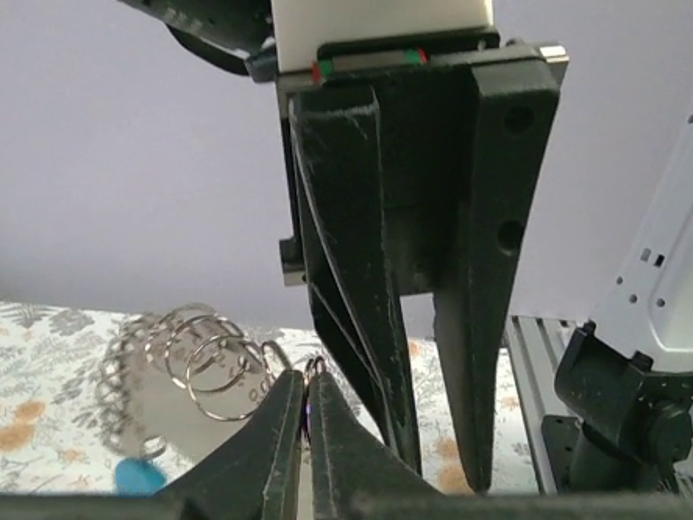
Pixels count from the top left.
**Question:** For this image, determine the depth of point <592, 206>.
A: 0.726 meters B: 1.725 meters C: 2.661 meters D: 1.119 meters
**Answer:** A

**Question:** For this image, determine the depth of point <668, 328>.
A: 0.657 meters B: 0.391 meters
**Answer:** B

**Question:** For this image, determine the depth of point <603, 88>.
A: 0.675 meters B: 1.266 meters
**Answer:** A

